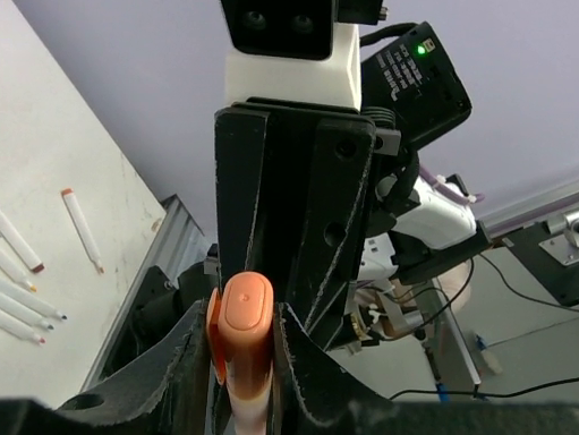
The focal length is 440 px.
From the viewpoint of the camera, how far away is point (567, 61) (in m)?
0.67

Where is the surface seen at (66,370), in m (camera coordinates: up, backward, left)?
(-0.156, -0.434, 0.228)

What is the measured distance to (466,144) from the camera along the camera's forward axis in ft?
2.39

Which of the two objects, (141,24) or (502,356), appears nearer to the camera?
(141,24)

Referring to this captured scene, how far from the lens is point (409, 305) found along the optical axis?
0.91 metres

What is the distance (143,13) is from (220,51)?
0.12 meters

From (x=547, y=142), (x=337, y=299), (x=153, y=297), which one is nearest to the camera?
(x=337, y=299)

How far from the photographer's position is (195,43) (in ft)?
2.21

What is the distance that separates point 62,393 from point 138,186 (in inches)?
14.63

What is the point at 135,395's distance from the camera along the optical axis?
7.1 centimetres

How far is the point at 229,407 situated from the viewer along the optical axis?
0.16 meters

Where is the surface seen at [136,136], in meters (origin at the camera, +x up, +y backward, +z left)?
(0.137, -0.744, 0.260)

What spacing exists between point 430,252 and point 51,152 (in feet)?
1.56

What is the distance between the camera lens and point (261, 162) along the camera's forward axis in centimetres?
17.3

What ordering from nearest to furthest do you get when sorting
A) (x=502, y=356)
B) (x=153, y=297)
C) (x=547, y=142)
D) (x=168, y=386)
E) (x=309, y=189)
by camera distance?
(x=168, y=386) → (x=309, y=189) → (x=153, y=297) → (x=547, y=142) → (x=502, y=356)

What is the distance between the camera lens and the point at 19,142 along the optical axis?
0.51 meters

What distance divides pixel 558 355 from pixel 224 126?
10.105 feet

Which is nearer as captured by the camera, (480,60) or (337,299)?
(337,299)

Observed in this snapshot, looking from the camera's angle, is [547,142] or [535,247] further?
[535,247]

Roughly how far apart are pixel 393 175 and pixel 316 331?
144mm

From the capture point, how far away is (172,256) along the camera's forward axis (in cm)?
71.3

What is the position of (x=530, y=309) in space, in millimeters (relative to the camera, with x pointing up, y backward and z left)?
(-564, -2708, -1469)

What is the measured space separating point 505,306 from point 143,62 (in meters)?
2.64
